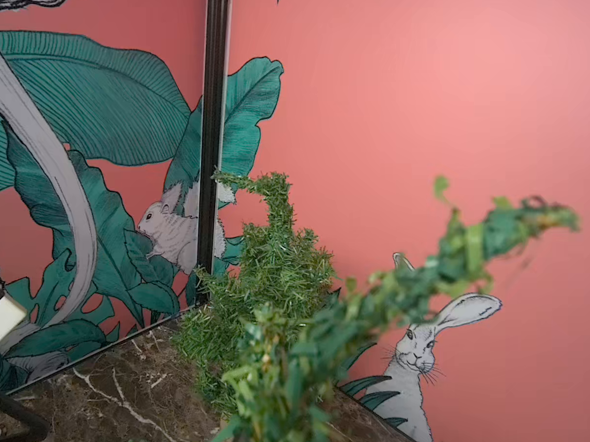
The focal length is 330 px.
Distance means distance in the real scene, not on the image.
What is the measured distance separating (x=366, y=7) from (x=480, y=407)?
0.62 m

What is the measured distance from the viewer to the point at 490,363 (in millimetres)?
527

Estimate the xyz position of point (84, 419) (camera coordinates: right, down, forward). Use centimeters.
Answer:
(-34.3, 30.1, 48.4)

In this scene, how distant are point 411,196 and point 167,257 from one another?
551 millimetres

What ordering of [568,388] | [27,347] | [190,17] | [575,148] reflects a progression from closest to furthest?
[575,148]
[568,388]
[27,347]
[190,17]

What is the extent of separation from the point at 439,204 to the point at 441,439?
38.9 centimetres

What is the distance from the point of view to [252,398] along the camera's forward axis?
0.245 ft

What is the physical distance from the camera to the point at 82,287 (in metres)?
0.61

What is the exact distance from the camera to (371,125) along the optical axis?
57.7 centimetres

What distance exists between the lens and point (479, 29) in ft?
1.58

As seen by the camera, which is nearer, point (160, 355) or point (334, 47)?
point (334, 47)

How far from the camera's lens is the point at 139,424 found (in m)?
0.50

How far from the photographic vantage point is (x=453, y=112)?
0.51 meters

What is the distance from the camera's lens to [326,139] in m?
0.62

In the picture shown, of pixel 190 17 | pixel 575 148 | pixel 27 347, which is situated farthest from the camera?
pixel 190 17

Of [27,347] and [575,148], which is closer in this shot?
[575,148]

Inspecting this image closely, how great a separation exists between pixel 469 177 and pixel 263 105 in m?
0.40

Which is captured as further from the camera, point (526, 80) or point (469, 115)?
point (469, 115)

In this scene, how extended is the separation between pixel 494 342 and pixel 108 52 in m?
0.75

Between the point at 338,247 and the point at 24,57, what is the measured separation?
1.872 feet

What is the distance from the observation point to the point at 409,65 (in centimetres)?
53.4

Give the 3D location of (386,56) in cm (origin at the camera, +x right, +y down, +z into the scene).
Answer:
(14.1, -23.8, 55.0)

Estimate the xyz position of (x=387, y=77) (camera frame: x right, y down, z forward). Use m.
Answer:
(0.144, -0.209, 0.553)
